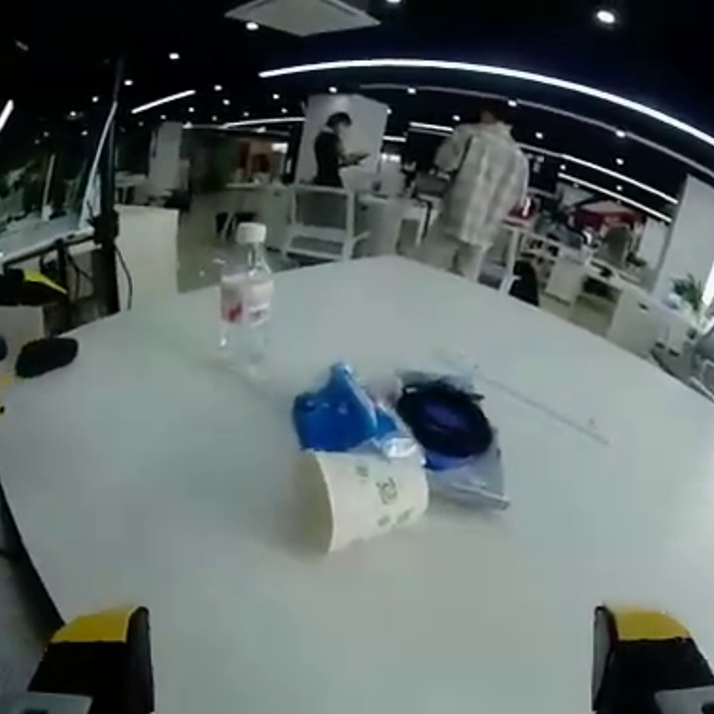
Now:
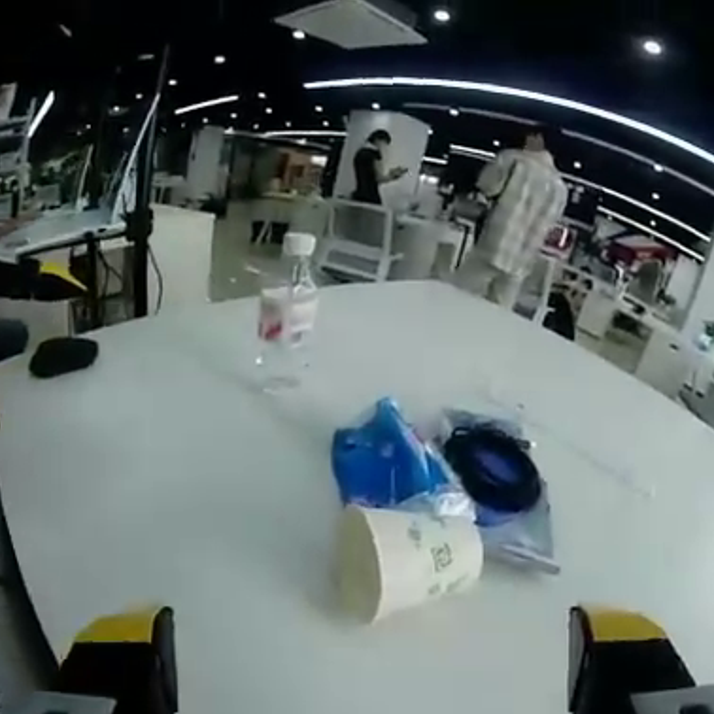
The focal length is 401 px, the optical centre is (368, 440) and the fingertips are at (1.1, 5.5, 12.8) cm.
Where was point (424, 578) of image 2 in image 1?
[372, 511]
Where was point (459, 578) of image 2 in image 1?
[407, 511]
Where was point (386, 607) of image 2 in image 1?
[339, 537]
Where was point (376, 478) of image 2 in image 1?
[333, 433]
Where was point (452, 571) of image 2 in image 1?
[399, 503]
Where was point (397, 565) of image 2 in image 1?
[345, 498]
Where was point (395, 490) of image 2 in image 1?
[350, 441]
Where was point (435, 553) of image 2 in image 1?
[381, 487]
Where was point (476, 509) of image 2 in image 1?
[426, 454]
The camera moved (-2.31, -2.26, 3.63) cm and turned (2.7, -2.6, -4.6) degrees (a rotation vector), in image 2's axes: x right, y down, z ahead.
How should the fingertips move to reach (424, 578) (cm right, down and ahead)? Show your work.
In image 1: (372, 511)
Lens distortion: too large to triangulate
Depth by eye ≈ 22.7 cm
Right of the camera ≈ 3.3 cm
Down from the camera ≈ 8.3 cm
From the fingertips = (right, down, depth) - fingertips = (3.3, 8.3, 22.7) - (1.1, 5.5, 12.8) = (2.2, 2.8, 9.9) cm
Is that point where the fingertips would close? no
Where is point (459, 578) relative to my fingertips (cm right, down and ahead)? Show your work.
In image 1: (407, 511)
Lens distortion: too large to triangulate
Depth by eye ≈ 24.6 cm
Right of the camera ≈ 6.0 cm
Down from the camera ≈ 9.1 cm
From the fingertips = (right, down, depth) - fingertips = (6.0, 9.1, 24.6) - (1.1, 5.5, 12.8) = (4.9, 3.6, 11.8) cm
Is that point where the fingertips would close? no
